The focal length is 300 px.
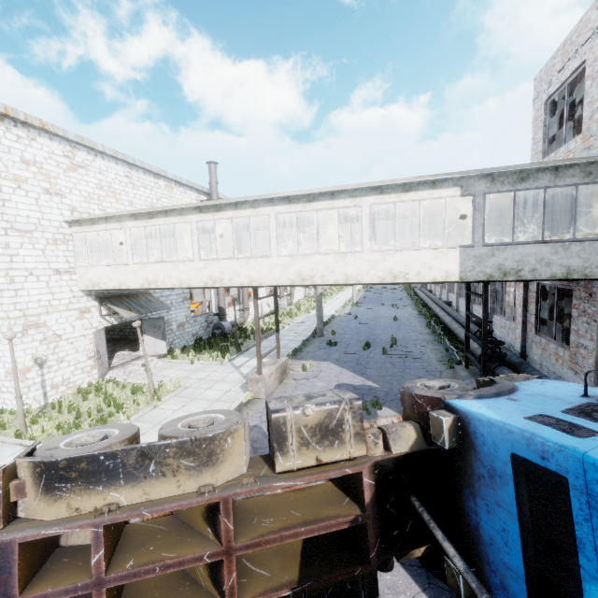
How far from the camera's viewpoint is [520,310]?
13328 millimetres

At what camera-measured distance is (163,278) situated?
39.6 feet

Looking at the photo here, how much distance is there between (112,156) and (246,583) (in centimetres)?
1779

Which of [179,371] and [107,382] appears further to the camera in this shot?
[179,371]

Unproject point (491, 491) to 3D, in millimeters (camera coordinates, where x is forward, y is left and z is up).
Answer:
(3809, -2458, -2446)

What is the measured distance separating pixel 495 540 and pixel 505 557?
6.6 inches

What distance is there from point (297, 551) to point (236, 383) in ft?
30.9

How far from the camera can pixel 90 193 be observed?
46.1 feet

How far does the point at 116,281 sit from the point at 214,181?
12.1 metres

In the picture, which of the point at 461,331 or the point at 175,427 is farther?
the point at 461,331

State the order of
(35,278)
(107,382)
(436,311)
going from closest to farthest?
(35,278)
(107,382)
(436,311)

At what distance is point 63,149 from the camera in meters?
12.9

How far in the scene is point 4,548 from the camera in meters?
3.28

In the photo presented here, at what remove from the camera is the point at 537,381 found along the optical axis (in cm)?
513

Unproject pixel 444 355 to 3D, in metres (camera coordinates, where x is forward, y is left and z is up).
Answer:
(16.33, -7.93, -3.09)

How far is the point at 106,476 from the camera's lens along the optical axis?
12.3ft

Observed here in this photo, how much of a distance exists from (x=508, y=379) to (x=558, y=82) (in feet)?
38.9

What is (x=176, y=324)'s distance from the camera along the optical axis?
19625 millimetres

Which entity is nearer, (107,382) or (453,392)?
(453,392)

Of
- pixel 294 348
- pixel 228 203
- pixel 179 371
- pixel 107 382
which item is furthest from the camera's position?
pixel 294 348

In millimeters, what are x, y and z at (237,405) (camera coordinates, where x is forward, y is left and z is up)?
(11297, 2312, -4042)

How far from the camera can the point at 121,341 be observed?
2111 centimetres

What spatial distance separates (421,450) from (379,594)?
236cm
